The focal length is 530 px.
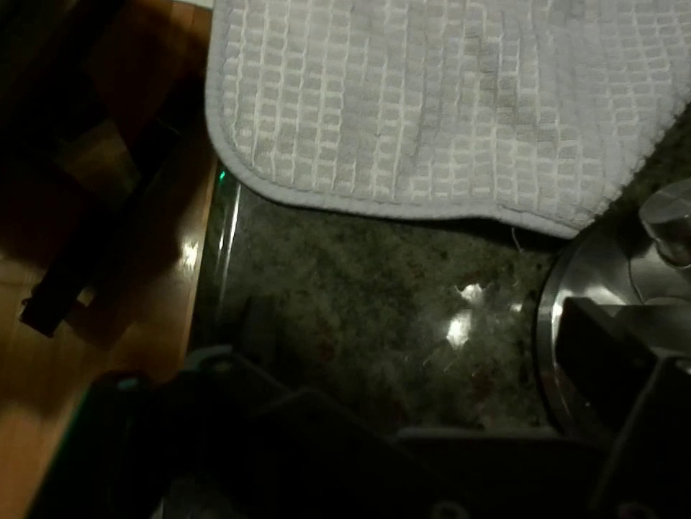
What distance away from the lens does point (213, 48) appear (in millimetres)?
331

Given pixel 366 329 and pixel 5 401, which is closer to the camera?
pixel 366 329

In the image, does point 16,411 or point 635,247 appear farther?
point 16,411

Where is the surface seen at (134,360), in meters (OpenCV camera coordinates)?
(-0.476, 0.226, 1.162)

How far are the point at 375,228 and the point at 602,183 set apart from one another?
147mm

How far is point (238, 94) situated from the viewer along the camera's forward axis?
0.333 metres

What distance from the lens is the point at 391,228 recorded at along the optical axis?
0.354 metres

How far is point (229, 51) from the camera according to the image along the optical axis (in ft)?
1.094

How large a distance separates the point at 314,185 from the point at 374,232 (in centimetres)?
5.1

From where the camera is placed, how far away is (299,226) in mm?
340

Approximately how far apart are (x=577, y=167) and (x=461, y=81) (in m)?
0.097

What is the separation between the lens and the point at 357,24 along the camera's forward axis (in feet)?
1.165

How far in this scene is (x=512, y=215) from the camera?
33.3cm

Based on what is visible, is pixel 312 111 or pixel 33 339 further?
pixel 33 339

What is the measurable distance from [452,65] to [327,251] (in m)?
0.157

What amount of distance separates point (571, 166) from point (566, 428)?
16.9cm

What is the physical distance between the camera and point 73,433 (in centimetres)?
9.1

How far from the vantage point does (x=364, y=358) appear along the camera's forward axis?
342mm

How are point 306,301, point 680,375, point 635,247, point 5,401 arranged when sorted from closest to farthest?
point 680,375 → point 306,301 → point 635,247 → point 5,401

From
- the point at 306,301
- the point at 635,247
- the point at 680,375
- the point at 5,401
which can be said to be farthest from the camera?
the point at 5,401

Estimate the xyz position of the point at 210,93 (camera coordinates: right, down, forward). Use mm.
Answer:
(-86, -105, 330)

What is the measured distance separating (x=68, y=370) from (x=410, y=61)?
1073mm

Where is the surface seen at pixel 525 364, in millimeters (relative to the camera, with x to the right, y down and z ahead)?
(122, 71, 367)
